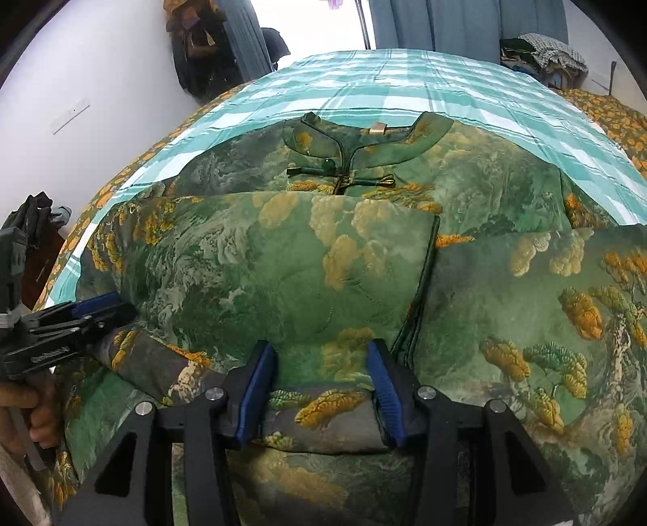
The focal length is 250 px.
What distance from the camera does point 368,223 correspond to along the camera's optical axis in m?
0.112

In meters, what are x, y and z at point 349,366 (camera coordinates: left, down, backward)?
(-0.012, 0.036, -0.102)

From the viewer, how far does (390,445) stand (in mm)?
69

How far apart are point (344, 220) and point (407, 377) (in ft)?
0.242

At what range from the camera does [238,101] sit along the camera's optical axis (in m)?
0.446

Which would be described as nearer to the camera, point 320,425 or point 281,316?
point 320,425

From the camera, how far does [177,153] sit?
1.063ft

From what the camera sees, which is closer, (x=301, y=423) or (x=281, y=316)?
(x=301, y=423)

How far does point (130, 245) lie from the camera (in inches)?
5.95

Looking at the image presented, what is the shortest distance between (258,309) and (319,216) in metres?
0.053

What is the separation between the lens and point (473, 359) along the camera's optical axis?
87mm

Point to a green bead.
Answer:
(327, 164)

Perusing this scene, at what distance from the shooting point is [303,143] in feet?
0.607

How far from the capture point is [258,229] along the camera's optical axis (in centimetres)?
12.4

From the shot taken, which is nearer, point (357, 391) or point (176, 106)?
point (357, 391)

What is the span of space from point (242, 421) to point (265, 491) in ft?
0.096

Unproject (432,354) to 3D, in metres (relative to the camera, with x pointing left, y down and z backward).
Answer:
(-0.048, 0.031, -0.096)

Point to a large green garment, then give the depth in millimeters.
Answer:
[323,259], 113 millimeters

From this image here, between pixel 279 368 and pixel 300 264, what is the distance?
48mm
